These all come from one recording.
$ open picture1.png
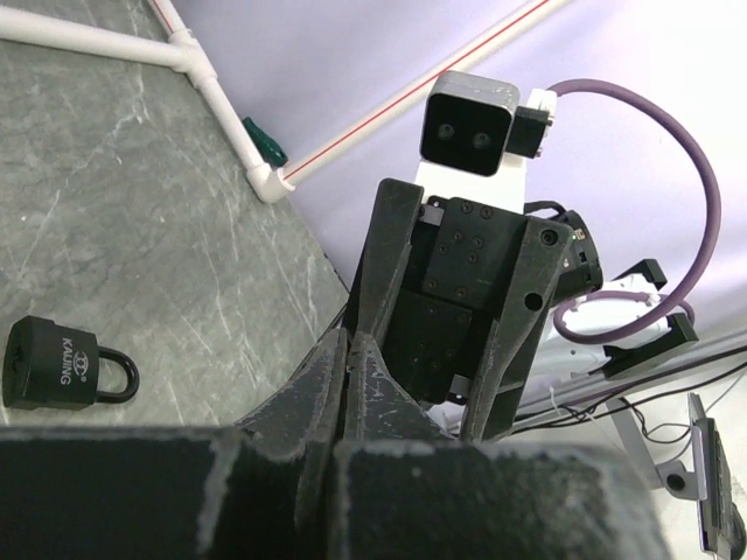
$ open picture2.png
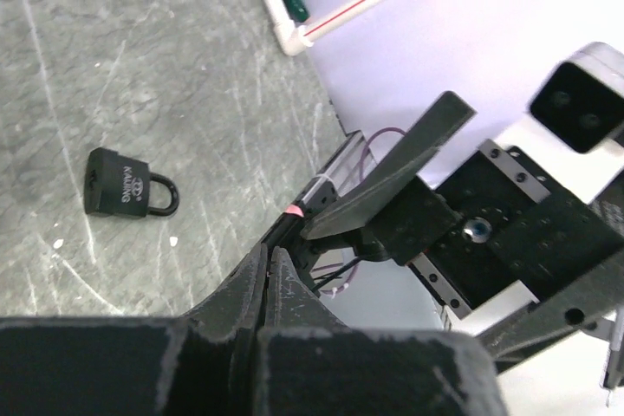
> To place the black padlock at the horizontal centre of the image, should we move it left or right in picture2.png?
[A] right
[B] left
[A] right
